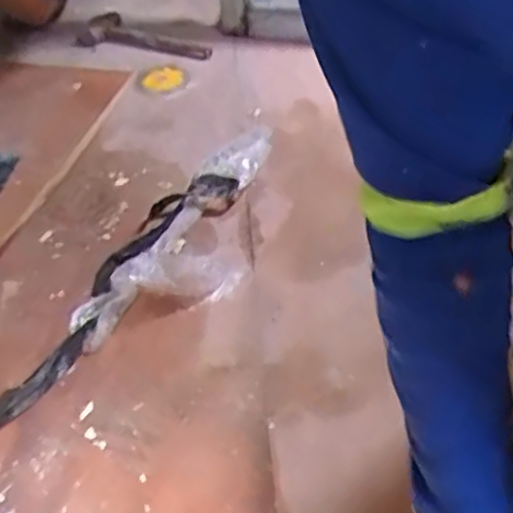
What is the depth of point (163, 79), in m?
1.172
